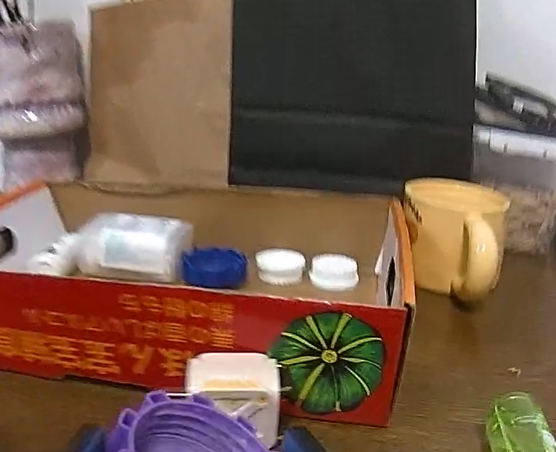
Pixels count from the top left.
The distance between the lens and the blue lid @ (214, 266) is 0.46m.
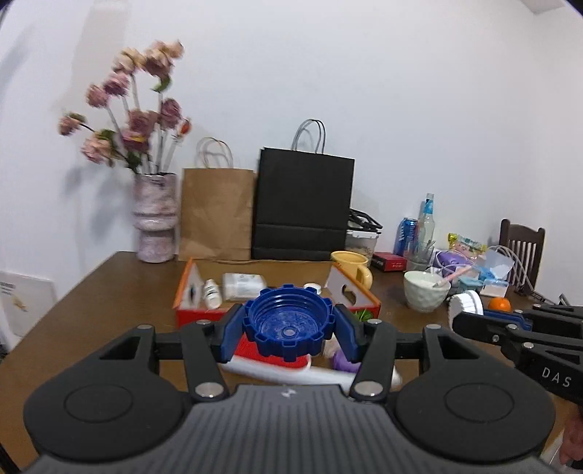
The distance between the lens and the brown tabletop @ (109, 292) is 0.49m.
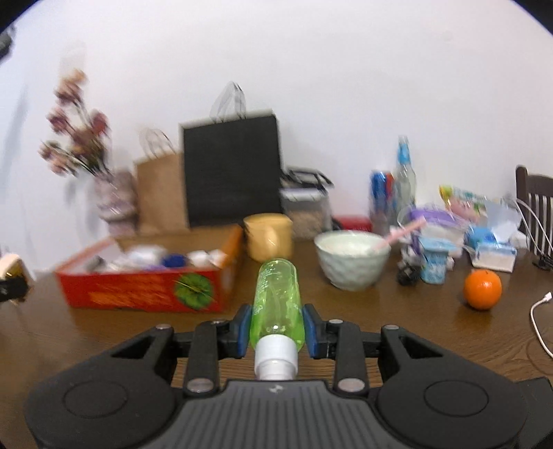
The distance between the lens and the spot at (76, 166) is 0.61m.
